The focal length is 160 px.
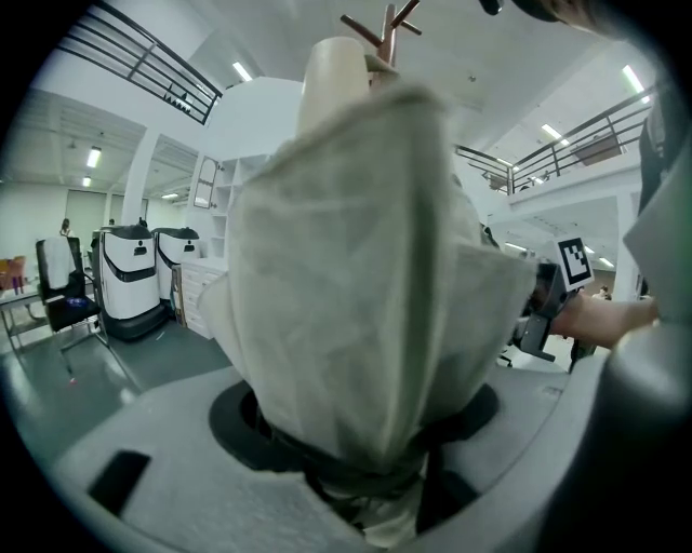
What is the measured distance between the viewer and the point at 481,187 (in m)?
1.420

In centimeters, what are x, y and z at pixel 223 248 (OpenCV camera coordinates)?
(-145.1, -29.9, 160.1)

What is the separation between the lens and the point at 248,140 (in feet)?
4.969

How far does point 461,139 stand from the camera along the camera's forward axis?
11.108ft

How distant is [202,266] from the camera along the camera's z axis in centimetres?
114.3

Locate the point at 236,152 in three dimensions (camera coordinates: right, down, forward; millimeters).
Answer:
(-1441, -1564, 1547)

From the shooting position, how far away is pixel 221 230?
1.565m

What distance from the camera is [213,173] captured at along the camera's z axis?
130.0 cm

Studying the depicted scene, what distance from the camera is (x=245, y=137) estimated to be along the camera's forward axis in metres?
1.511

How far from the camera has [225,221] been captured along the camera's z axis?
1.553 m

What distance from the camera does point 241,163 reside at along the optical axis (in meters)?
1.381

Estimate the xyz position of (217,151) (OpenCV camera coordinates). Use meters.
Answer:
(-1.811, -1.705, 1.562)
